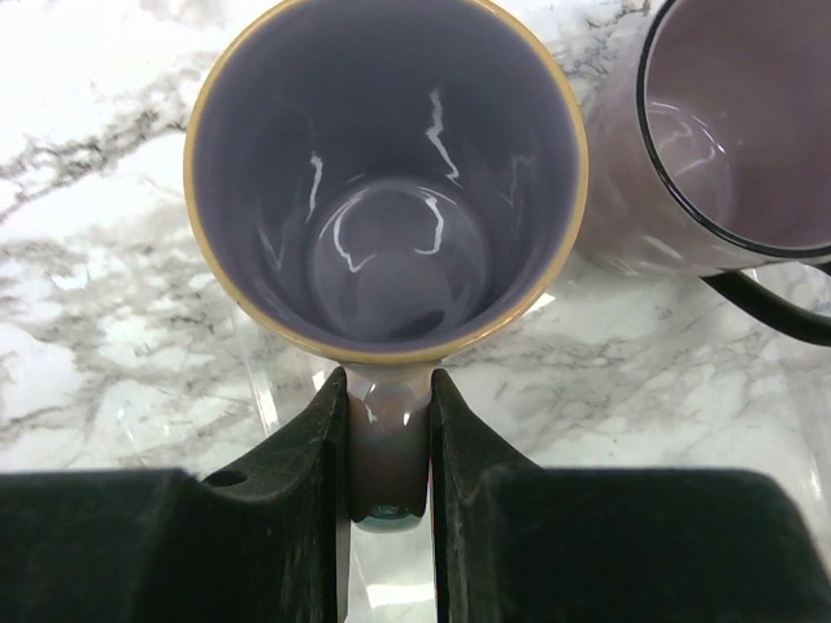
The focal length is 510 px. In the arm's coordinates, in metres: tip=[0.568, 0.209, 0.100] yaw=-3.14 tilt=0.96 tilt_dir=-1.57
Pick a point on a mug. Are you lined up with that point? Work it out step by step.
Mug: pixel (387, 152)
Going straight down, the gripper lands at: (399, 381)
Gap right in the image ≈ -0.002 m
Gap up in the image ≈ 0.066 m
Image right, in the arm's axes = (cos(yaw), sin(yaw)) = (cos(-3.14), sin(-3.14)) = (-1.000, -0.002)
Image up, in the arm's axes = (-sin(yaw), cos(yaw)) = (0.002, -1.000)
Move = gap right * image right + gap up * image up = -0.002 * (-1.000, -0.002) + 0.066 * (0.002, -1.000) = (0.002, -0.066) m
New position = tip + move = (0.568, 0.209) + (0.002, -0.066) = (0.570, 0.143) m
Distance to move = sqrt(0.002^2 + (-0.066)^2) = 0.066 m
Lined up (within 0.02 m)? 0.066 >= 0.02, so no
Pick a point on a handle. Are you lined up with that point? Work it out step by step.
Handle: pixel (809, 327)
Going straight down, the gripper lands at: (399, 381)
Gap right in the image ≈ 0.155 m
Gap up in the image ≈ 0.016 m
Image right, in the arm's axes = (cos(yaw), sin(yaw)) = (cos(-3.14), sin(-3.14)) = (-1.000, -0.002)
Image up, in the arm's axes = (-sin(yaw), cos(yaw)) = (0.002, -1.000)
Move = gap right * image right + gap up * image up = 0.155 * (-1.000, -0.002) + 0.016 * (0.002, -1.000) = (-0.155, -0.016) m
New position = tip + move = (0.568, 0.209) + (-0.155, -0.016) = (0.413, 0.193) m
Distance to move = sqrt((-0.155)^2 + (-0.016)^2) = 0.156 m
Lined up (within 0.02 m)? 0.156 >= 0.02, so no
